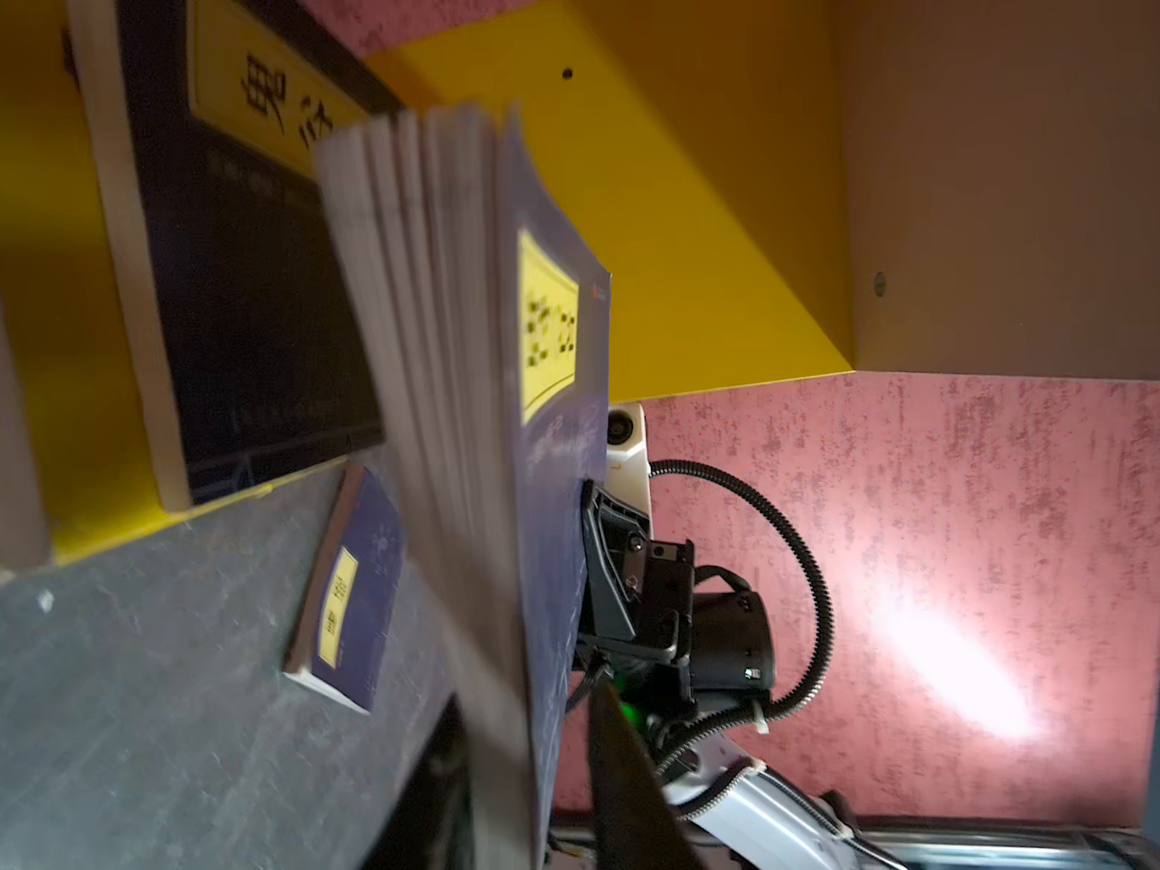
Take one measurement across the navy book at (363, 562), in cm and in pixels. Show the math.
Real size ≈ 19.4 cm
Opposite edges: (325, 694), (384, 490)
Apparent size = √((384 - 325)² + (694 - 490)²) = 212 px
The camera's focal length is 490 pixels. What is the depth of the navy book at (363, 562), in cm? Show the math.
Distance = focal length × real size / apparent size = 490 × 19.4 / 212 = 44.8 cm
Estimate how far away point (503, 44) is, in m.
0.262
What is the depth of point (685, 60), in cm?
24.8
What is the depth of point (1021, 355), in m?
0.140
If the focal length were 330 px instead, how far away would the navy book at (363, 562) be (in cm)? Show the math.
Distance = focal length × real size / apparent size = 330 × 19.4 / 212 = 30.2 cm
